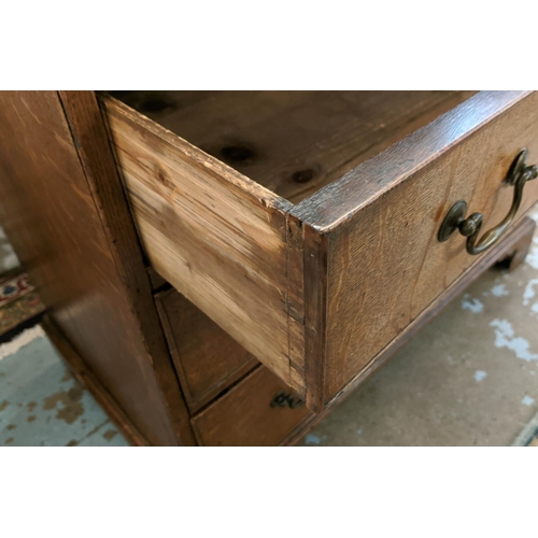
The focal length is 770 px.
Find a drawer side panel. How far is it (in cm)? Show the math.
Position in the image: (211, 236)
Edges: (108, 98), (303, 391)
Size in pixels = √((303 − 108)² + (391 − 98)²) = 352 px
True size ≈ 33.0 cm
Depth = focal length × true size ÷ size in pixels = 770 × 33.0 ÷ 352 = 72.2 cm
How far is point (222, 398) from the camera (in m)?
1.031
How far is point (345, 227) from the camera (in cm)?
62.6
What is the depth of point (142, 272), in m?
0.867
